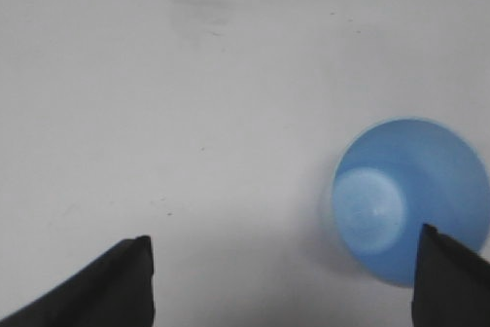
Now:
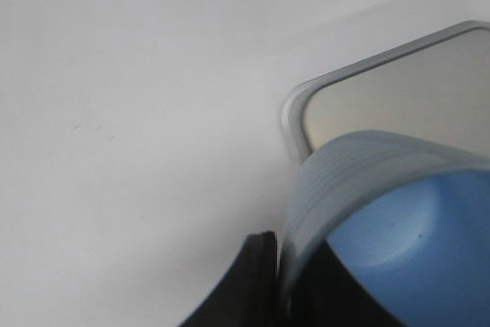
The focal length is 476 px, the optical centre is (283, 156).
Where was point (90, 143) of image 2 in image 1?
[336, 32]
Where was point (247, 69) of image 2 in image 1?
[482, 11]
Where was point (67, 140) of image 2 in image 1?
[318, 23]
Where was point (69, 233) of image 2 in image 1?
[300, 99]
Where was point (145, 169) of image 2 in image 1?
[375, 67]
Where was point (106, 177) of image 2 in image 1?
[341, 63]
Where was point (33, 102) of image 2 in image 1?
out of view
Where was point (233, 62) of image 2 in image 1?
[472, 2]
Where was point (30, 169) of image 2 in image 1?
[283, 37]
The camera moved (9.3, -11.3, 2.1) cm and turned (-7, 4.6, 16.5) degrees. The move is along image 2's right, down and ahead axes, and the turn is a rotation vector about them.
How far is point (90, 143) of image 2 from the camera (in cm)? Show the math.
Match in image 1: (336, 32)
Lens distortion: small
Corrected for the turn = (336, 32) rotated by (7, -4.6, -16.5) degrees = (252, -36)
Shift in y = -36 - 143 = -179 px
Pixels from centre = -36 - 156 = -192 px
Depth = (focal length · move down - pixels from centre · move ahead) / shift = (476 · (-11.3) - (-192) · 2.1) / (-179) = (-5378.8 - (-403.2)) / (-179) = -4975.6 / (-179) = 27.8 cm
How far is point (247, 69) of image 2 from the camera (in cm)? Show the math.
Match in image 1: (482, 11)
Lens distortion: small
Corrected for the turn = (482, 11) rotated by (7, -4.6, -16.5) degrees = (390, -97)
Shift in y = -97 - 69 = -166 px
Pixels from centre = -97 - 156 = -253 px
Depth = (focal length · move down - pixels from centre · move ahead) / shift = (476 · (-11.3) - (-253) · 2.1) / (-166) = (-5378.8 - (-531.3)) / (-166) = -4847.5 / (-166) = 29.2 cm
